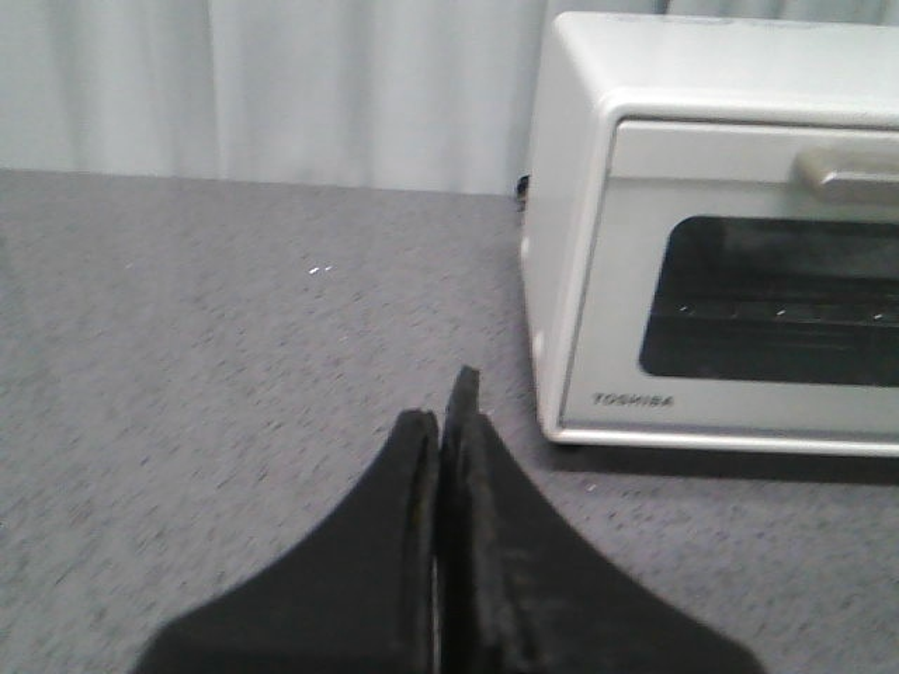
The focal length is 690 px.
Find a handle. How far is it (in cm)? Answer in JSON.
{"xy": [835, 174], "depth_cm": 26.3}
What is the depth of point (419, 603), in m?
0.07
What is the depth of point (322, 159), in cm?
69.8
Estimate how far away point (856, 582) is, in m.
0.32
